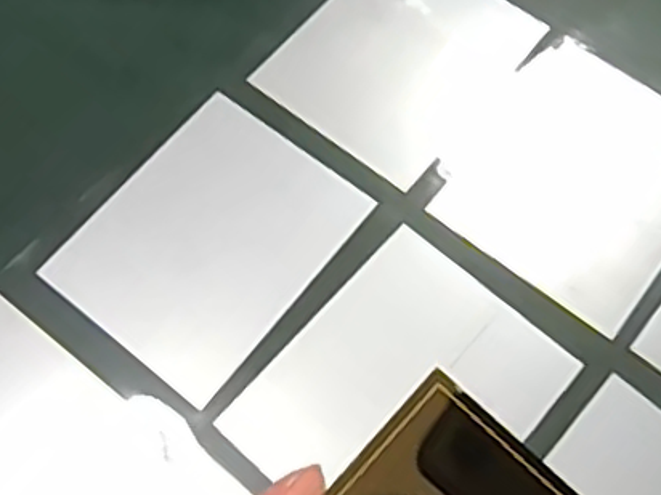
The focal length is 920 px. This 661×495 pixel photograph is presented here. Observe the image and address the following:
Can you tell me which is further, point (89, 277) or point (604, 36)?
point (604, 36)

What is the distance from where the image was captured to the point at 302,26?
1.234ft

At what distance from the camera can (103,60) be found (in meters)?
0.371

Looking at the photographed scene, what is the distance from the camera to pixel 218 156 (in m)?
0.364

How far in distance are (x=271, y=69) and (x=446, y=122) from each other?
0.073 m

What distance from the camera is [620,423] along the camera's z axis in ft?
1.033

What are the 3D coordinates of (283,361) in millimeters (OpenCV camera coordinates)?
(-17, 39, 321)

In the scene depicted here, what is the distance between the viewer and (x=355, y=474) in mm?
201

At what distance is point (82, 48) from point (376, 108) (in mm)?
124

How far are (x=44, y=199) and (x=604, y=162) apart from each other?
213 mm

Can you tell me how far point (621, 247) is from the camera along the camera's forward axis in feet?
1.113

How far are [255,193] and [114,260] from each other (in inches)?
2.46

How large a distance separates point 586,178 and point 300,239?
114mm

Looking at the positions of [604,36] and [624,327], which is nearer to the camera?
[624,327]

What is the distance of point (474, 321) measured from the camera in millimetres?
329

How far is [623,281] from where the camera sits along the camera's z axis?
1.094 ft

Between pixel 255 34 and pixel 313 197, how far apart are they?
0.234 feet

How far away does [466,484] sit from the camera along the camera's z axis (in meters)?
0.402

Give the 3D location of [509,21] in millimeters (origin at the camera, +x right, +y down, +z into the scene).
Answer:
(74, -94, 379)

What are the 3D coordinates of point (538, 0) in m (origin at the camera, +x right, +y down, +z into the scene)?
(0.087, -0.104, 0.384)
